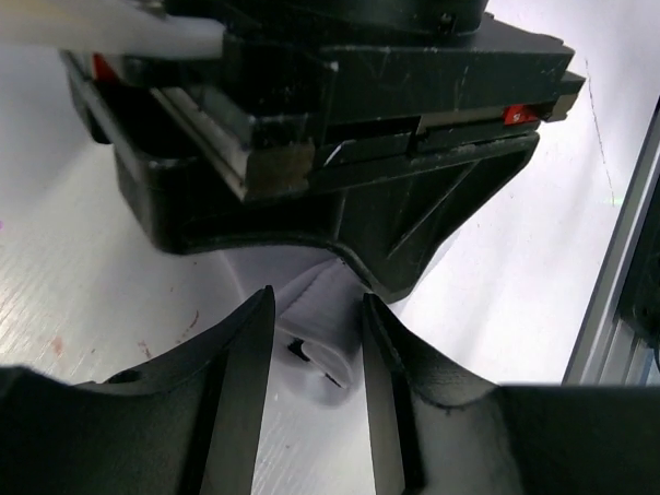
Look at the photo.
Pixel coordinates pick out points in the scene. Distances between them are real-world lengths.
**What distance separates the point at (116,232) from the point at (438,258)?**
roughly 14.4 centimetres

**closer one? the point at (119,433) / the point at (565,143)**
Pretty sure it's the point at (119,433).

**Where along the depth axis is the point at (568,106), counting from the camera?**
It's about 9.8 centimetres away.

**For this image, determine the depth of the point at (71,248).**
The camera is 14.1 centimetres from the point at (71,248).

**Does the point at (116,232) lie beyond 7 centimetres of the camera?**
Yes

